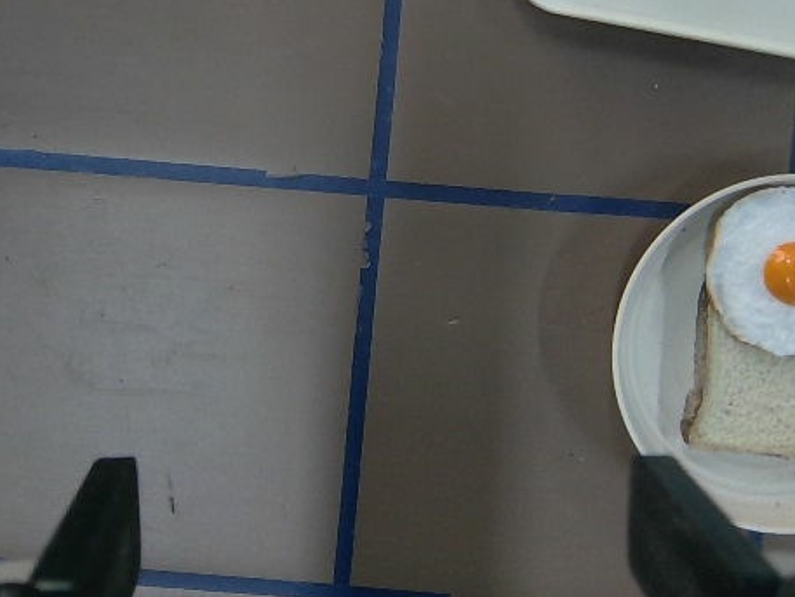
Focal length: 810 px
### How far does the plate at pixel <768, 493> sit to either side of the jaws, in inches? Digits only. Count left as positive.
-9.6

### Is the tool tip left of the fried egg at pixel <787, 261>?
Yes.

### What is the current distance between the fingertips and the bread at pixel <755, 401>, in inches? Digits only.
14.8

### Tell me the along-axis distance from the gripper's tips to the plate at pixel <768, 493>. Use inches. Digits only.
11.2

### Along the direction of approach, how far does the fried egg at pixel <787, 261> lie ahead of the tips, in inches? Digits only.
10.8

### Up or down in the image to point at the plate at pixel <768, 493>?
down

